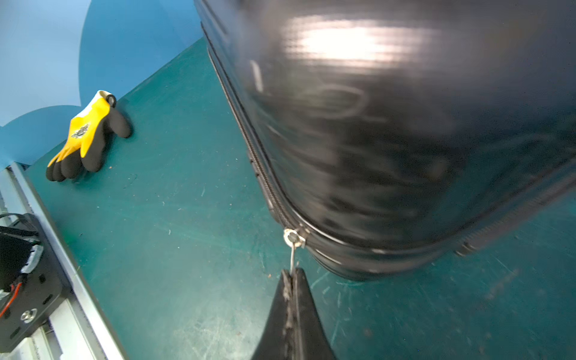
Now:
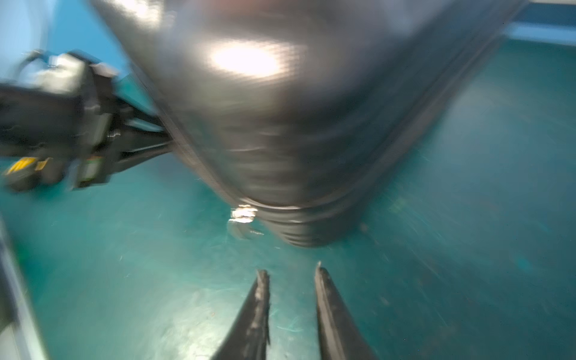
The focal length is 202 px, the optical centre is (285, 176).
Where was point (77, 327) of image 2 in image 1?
[134, 296]
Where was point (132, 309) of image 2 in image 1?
[187, 277]
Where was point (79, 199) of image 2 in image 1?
[119, 184]
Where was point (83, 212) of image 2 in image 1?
[125, 195]
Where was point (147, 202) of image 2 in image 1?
[188, 183]
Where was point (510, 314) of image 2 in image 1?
out of view
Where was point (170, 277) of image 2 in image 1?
[221, 246]
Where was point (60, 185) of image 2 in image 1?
[99, 174]
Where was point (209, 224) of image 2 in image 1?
[253, 197]
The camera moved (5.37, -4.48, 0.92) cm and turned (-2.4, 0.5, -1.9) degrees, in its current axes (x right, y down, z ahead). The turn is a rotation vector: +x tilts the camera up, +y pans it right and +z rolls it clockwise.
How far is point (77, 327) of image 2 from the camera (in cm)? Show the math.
Match in image 1: (134, 296)
Lens distortion: small, but non-square pixels can throw off triangulation
Depth by eye ≈ 22.7 cm
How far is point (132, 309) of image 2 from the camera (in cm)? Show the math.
Match in image 1: (187, 277)
Lens distortion: small, but non-square pixels can throw off triangulation
Depth by eye ≈ 22.7 cm
